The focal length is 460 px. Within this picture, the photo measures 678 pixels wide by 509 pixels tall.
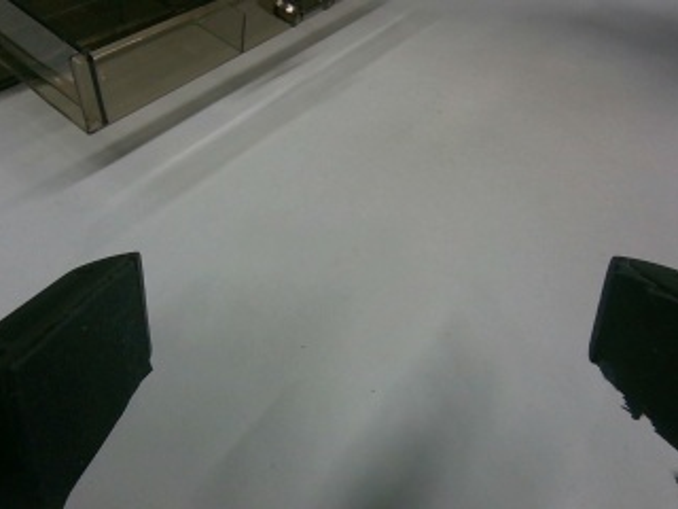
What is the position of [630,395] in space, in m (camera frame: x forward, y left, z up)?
(0.083, -0.052, -0.025)

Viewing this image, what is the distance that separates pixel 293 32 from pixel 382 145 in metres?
0.11

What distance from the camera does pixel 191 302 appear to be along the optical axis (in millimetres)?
154

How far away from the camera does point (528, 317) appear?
0.17 m

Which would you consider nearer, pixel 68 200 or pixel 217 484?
pixel 217 484

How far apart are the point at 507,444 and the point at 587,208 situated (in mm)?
122

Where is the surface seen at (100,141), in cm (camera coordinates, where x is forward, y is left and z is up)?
(19.7, 10.4, 4.9)

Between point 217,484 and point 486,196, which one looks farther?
point 486,196

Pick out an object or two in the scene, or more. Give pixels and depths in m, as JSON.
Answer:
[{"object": "box", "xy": [92, 51], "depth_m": 0.142}]

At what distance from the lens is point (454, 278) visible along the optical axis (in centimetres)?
17.5

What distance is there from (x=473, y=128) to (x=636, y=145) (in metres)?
0.09

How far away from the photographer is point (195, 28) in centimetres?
17.2

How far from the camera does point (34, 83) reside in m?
0.17

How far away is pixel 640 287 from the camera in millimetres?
79

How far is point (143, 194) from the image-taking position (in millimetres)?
180

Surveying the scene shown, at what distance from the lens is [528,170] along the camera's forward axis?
0.726 feet

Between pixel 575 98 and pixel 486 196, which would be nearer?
pixel 486 196

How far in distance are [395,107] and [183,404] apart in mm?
177
